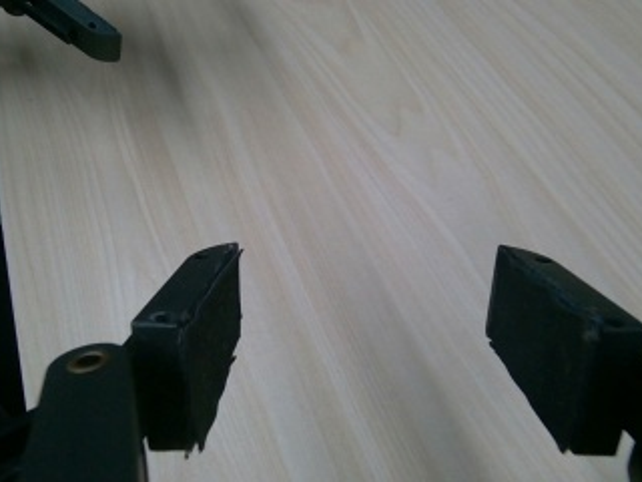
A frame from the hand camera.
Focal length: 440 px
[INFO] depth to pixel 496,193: 24cm
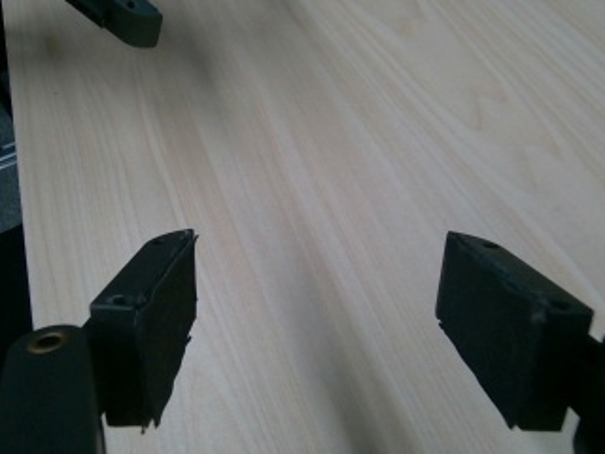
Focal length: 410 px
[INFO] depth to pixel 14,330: 28cm
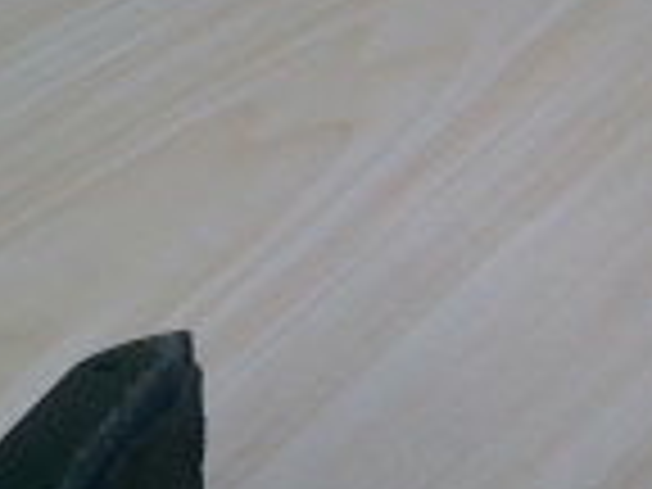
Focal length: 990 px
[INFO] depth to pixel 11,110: 24cm
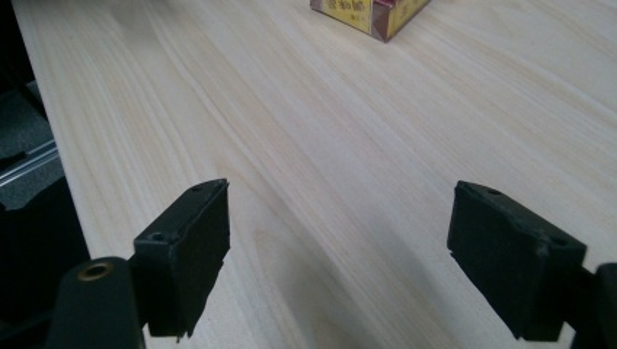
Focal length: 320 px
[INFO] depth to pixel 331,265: 13cm
